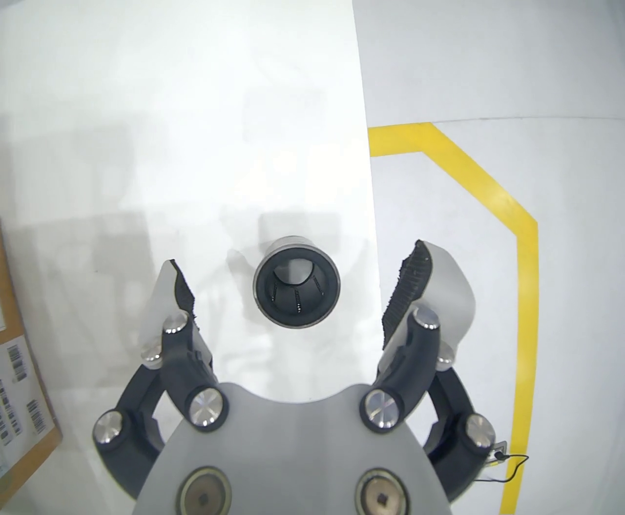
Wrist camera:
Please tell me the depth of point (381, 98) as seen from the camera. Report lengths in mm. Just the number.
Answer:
738
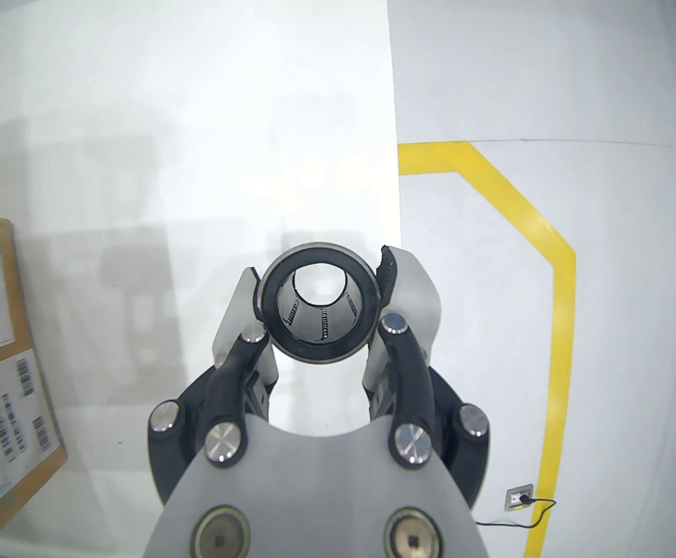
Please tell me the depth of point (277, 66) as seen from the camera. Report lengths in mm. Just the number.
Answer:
188
